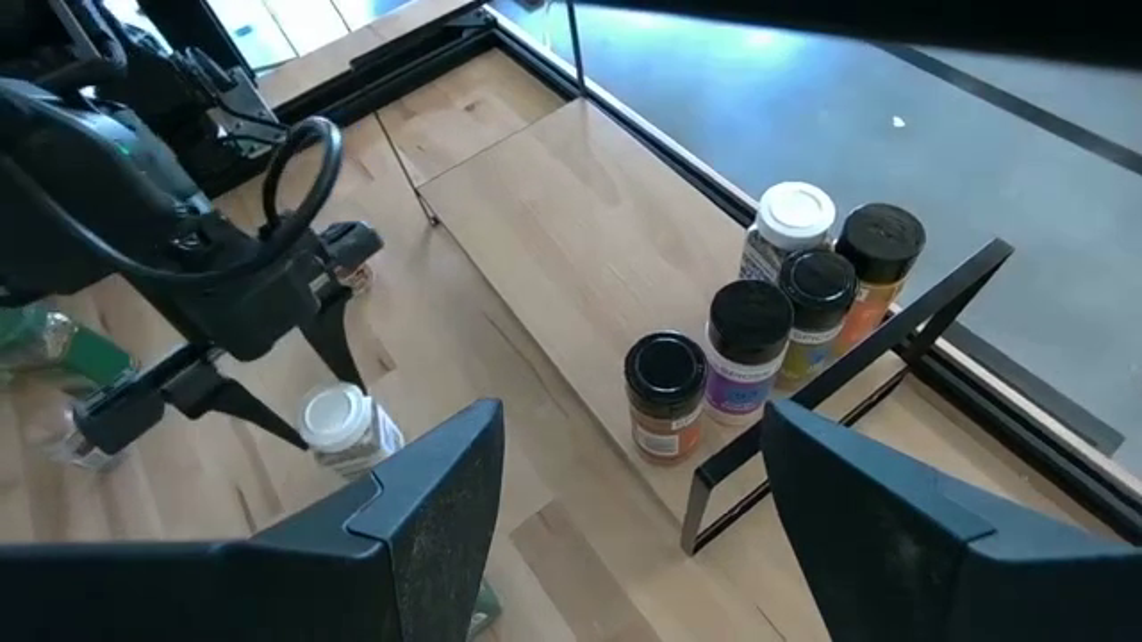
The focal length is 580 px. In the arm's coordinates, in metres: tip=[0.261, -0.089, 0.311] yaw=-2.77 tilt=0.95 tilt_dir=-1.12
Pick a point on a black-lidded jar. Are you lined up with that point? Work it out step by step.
Black-lidded jar: at (752, 312)
Going straight down, the gripper lands at: (658, 621)
Gap right in the picture ≈ 0.062 m
Gap up in the picture ≈ 0.134 m
Picture right, in the arm's axes = (cos(yaw), sin(yaw)) = (cos(-2.77), sin(-2.77)) = (-0.932, -0.363)
Picture up, in the arm's axes = (-sin(yaw), cos(yaw)) = (0.363, -0.932)
Move = gap right * picture right + gap up * picture up = 0.062 * (-0.932, -0.363) + 0.134 * (0.363, -0.932) = (-0.009, -0.147) m
Target = tip + move = (0.261, -0.089) + (-0.009, -0.147) = (0.252, -0.236) m
Distance to move = sqrt((-0.009)^2 + (-0.147)^2) = 0.147 m
Lined up (within 0.02 m)? 0.147 >= 0.02, so no
